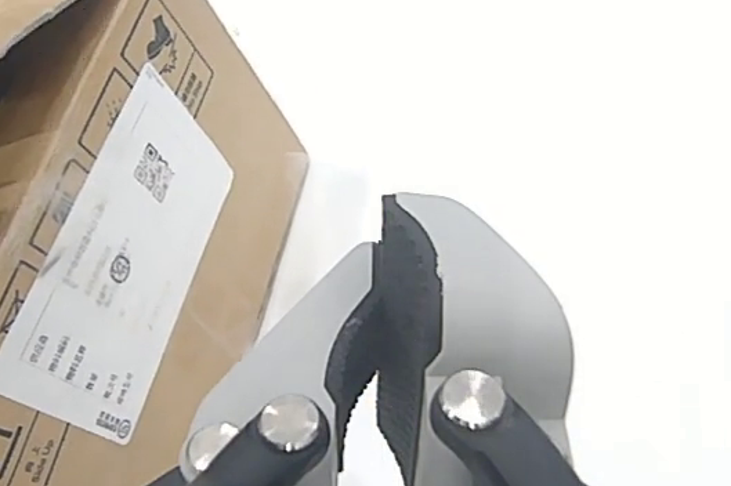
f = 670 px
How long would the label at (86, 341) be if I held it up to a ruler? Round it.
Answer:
13 cm
